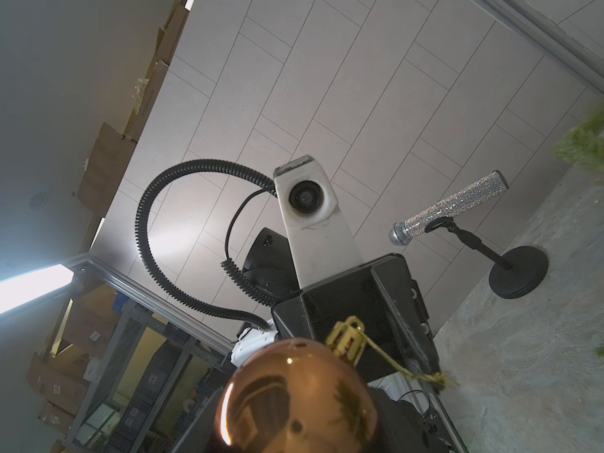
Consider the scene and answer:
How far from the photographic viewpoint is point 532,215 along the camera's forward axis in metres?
0.655

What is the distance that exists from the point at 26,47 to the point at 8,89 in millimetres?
169

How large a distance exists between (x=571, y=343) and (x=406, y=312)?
485 millimetres

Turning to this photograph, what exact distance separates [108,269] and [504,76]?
112.9 centimetres

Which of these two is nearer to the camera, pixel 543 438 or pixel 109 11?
pixel 543 438

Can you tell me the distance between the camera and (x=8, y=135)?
3.912 ft

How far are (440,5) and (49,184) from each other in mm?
1927

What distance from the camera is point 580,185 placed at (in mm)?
582

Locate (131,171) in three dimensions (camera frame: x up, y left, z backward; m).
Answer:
(0.139, 0.475, -0.760)

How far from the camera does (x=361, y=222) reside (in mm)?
752

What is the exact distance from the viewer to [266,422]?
69 millimetres

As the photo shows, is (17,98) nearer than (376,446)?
No

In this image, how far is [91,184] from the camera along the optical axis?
1669 mm

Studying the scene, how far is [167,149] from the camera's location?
0.747 metres

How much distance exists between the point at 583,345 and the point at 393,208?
426mm

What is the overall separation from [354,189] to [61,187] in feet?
5.788

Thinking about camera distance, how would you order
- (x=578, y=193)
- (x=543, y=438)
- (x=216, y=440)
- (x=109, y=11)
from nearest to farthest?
(x=216, y=440) → (x=543, y=438) → (x=578, y=193) → (x=109, y=11)

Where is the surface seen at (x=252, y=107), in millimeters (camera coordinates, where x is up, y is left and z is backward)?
(281, 128, -716)

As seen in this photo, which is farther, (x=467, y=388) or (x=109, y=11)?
(x=109, y=11)

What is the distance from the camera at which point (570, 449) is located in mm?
363

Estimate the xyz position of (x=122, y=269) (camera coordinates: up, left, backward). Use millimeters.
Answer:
(-121, 541, -807)

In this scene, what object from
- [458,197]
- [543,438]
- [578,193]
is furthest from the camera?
[578,193]

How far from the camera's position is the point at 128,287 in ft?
2.571
